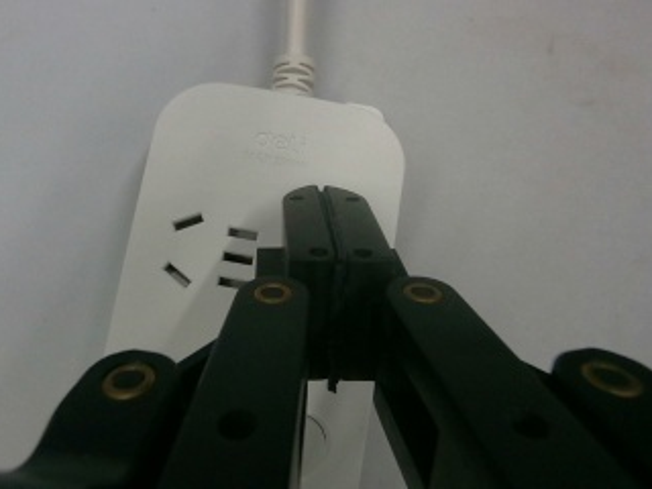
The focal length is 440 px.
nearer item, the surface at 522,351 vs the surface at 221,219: The surface at 221,219
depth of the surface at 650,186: 16.4 centimeters
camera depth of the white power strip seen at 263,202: 11.7 centimeters
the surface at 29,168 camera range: 14.0 centimeters
